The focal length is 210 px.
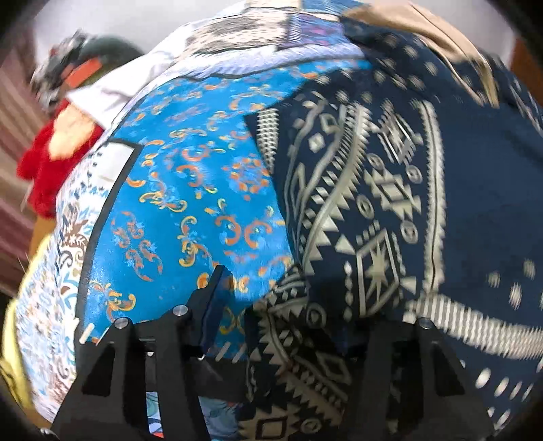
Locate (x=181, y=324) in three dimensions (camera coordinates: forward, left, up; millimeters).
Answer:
(68, 35, -41)

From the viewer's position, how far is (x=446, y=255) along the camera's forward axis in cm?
8.4

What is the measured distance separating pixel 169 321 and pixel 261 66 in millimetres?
240

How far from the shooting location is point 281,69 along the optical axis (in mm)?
176

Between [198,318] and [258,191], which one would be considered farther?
[258,191]

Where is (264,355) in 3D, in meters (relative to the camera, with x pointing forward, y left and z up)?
(0.094, 0.003, -0.073)

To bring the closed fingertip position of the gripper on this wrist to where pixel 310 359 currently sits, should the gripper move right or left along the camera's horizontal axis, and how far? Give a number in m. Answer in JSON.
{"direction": "right", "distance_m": 0.021}

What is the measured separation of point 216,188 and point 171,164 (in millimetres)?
38

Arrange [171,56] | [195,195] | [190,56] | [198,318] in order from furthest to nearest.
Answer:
[171,56], [190,56], [195,195], [198,318]

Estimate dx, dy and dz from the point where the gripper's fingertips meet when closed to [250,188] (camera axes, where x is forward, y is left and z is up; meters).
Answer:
(0.014, 0.014, 0.056)

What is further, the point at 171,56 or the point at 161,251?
the point at 171,56

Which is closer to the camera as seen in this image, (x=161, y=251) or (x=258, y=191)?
(x=161, y=251)

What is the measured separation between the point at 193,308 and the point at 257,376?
5.6 centimetres

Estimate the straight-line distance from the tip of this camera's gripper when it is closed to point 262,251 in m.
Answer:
0.015

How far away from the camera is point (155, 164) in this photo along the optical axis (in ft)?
0.422

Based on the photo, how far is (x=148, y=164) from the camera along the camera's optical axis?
0.127 m

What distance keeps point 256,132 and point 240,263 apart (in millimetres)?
102

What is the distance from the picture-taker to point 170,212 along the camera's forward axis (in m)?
0.116

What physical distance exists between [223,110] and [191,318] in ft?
0.560

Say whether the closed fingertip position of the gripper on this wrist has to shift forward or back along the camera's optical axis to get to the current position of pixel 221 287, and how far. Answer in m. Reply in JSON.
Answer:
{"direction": "back", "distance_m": 0.034}

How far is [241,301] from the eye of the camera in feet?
0.383

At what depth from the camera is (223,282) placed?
101mm

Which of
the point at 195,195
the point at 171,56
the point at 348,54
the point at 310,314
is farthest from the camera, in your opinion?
the point at 171,56

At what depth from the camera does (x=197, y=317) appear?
0.239 ft

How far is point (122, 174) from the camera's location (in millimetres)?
116

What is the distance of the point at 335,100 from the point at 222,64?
15.2 cm

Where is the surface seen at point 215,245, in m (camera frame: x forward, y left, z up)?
(0.124, 0.034, -0.017)
